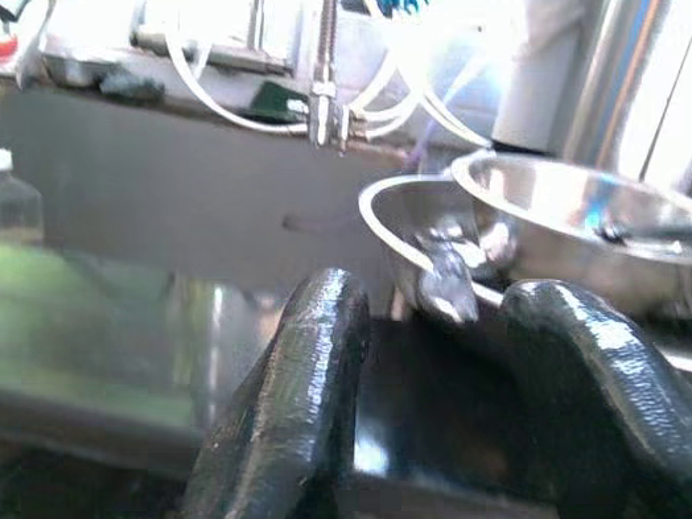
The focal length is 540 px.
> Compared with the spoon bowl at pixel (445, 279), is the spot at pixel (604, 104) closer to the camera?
No.
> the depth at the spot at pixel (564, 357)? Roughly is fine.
About 7 centimetres.
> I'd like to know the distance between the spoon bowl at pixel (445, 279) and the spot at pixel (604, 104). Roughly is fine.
About 26 centimetres.
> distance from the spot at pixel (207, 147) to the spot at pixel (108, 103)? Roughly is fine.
About 12 centimetres.
